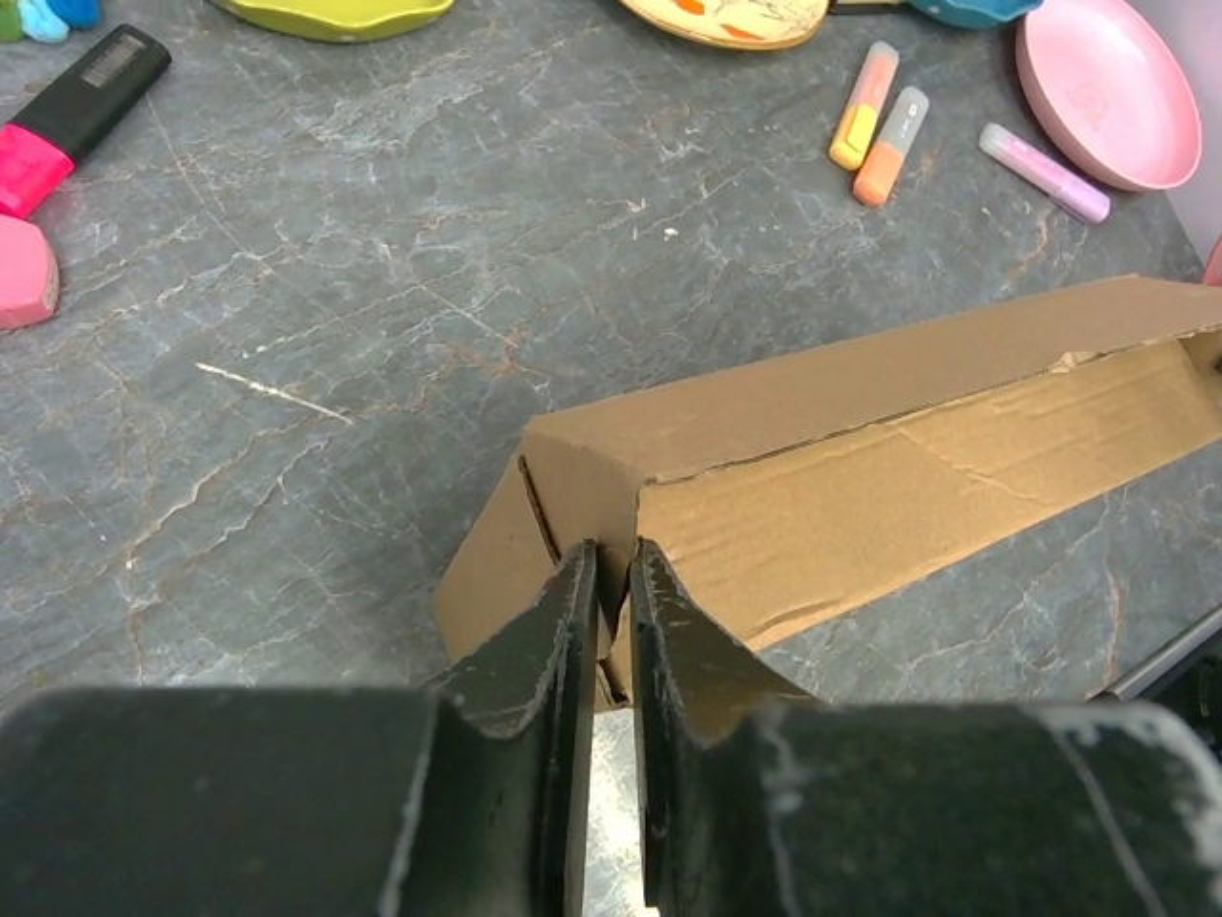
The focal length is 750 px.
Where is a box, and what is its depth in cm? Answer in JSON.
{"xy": [816, 478], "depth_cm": 20.4}
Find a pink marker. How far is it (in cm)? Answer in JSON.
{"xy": [1016, 153], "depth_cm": 55.1}
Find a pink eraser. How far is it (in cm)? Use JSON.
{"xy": [27, 258], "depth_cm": 28.6}
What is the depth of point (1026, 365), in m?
0.20
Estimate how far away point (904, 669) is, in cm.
41.0
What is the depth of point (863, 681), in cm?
39.9
